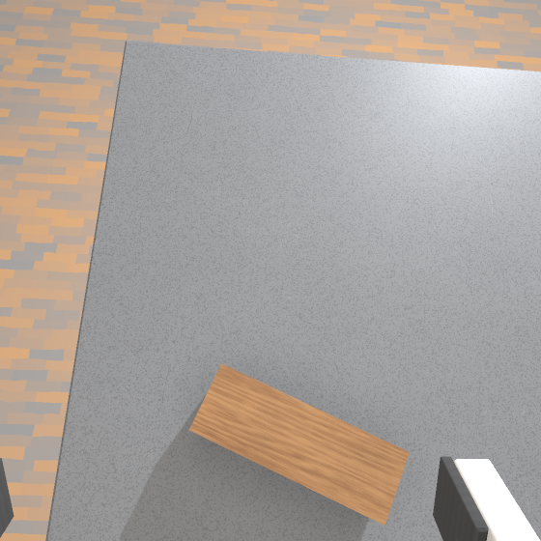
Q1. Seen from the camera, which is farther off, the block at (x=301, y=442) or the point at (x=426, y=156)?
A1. The point at (x=426, y=156)

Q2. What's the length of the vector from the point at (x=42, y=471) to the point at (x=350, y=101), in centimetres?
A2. 114 cm

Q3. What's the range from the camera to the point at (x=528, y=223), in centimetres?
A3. 42 cm

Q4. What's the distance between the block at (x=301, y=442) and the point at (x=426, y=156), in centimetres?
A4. 27 cm

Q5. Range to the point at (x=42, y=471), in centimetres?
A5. 116 cm

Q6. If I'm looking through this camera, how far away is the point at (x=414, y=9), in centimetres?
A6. 168 cm

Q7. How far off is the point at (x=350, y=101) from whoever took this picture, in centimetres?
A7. 45 cm

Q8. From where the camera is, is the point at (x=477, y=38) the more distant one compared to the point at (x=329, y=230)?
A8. Yes

